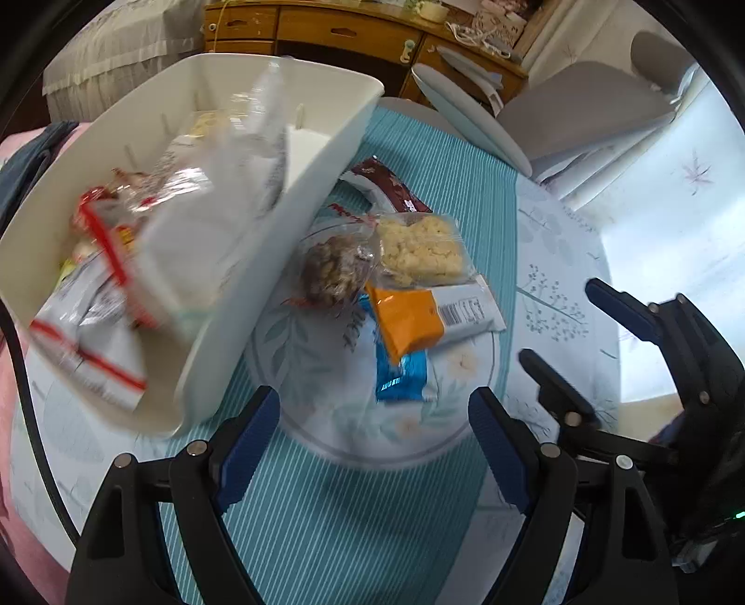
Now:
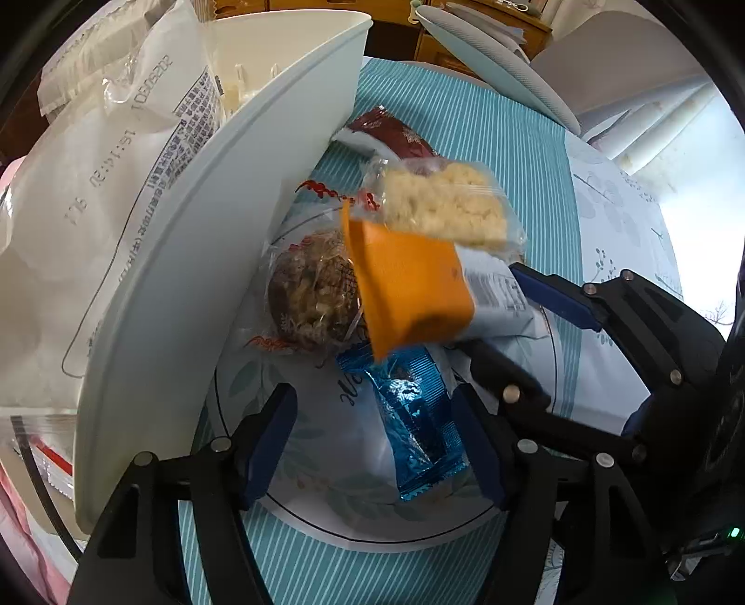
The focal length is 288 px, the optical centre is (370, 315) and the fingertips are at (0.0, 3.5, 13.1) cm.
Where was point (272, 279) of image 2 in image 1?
[307, 260]
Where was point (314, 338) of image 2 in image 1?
[336, 295]
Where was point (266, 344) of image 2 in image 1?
[296, 303]
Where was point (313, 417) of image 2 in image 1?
[324, 358]
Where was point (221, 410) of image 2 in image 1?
[257, 353]
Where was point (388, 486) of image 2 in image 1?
[376, 410]
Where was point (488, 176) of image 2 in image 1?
[451, 226]
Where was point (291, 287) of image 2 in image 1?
[322, 265]
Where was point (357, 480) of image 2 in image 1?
[355, 405]
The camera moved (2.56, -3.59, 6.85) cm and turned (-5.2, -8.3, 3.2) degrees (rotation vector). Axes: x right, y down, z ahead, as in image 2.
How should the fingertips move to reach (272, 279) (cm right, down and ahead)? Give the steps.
In image 1: (307, 260)
Lens distortion: small
Without the rotation = (307, 260) rotated by (5.2, 8.3, -3.2) degrees = (345, 236)
Shift in x = 345 − 272 = 73 px
Pixels from centre = 345 − 370 = -25 px
Depth = (focal length × move right − pixels from centre × move ahead) / shift = (288 × 2.56 − (-25) × 6.85) / 73 = (737.28 − (-171.25)) / 73 = 908.53 / 73 = 12.4 cm
Right of the camera ≈ -4.5 cm
Down from the camera ≈ -1.6 cm
Offset = (right, down, depth) − fingertips = (-4.5, -1.6, 12.4) − (0.0, 3.5, 13.1) = (-4.5, -5.1, -0.7) cm
Between the fingers? no
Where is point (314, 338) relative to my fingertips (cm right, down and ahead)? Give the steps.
In image 1: (336, 295)
Lens distortion: small
Without the rotation = (336, 295) rotated by (5.2, 8.3, -3.2) degrees = (376, 269)
Shift in y = 269 − 338 = -69 px
Pixels from centre = 269 − 315 = -46 px
Depth = (focal length × move down − pixels from centre × move ahead) / shift = (288 × (-3.59) − (-46) × 6.85) / (-69) = (-1033.92 − (-315.1)) / (-69) = -718.82 / (-69) = 10.4 cm
Right of the camera = (x − centre x) × depth / focal length = (314 − 370) × 10.4 / 288 = -2.0 cm
Down from the camera = (y − centre y) × depth / focal length = (338 − 315) × 10.4 / 288 = 0.8 cm
Offset = (right, down, depth) − fingertips = (-2.0, 0.8, 10.4) − (0.0, 3.5, 13.1) = (-2.0, -2.7, -2.7) cm
Between the fingers? no
